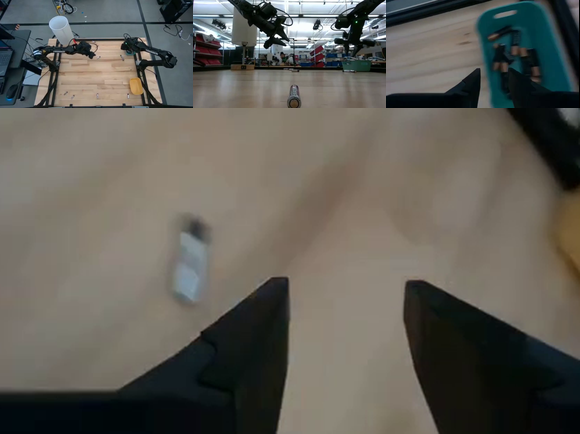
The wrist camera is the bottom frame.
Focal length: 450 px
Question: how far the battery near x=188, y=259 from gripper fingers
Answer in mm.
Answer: Approximately 138 mm.

